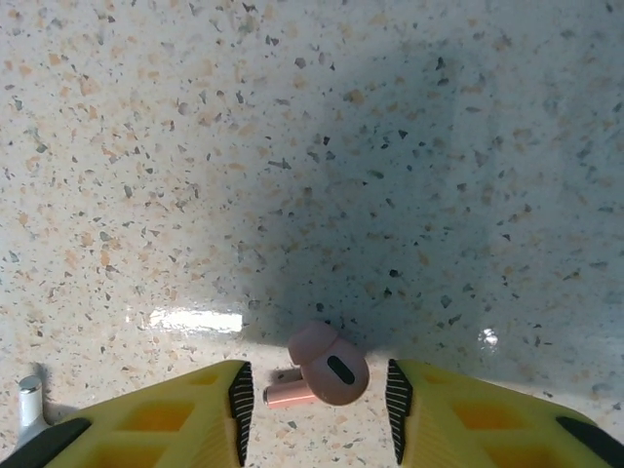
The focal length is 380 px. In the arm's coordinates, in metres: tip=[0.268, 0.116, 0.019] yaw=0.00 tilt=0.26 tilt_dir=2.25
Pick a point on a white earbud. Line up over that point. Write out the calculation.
White earbud: pixel (28, 400)
Spot straight below the gripper: (319, 379)
Error right in the picture ≈ -0.097 m
Error up in the picture ≈ -0.023 m
Picture right, in the arm's axes = (cos(yaw), sin(yaw)) = (cos(0.00), sin(0.00)) = (1.000, 0.000)
Picture up, in the arm's axes = (-sin(yaw), cos(yaw)) = (0.000, 1.000)
Move = error right × picture right + error up × picture up = -0.097 × (1.000, 0.000) + (-0.023) × (0.000, 1.000) = (-0.097, -0.023) m
Goal = tip + move = (0.268, 0.116) + (-0.097, -0.023) = (0.171, 0.093) m
Distance to move = √((-0.097)² + (-0.023)²) = 0.100 m
Lined up before the move (within 0.02 m)? 0.100 ≥ 0.02, so no
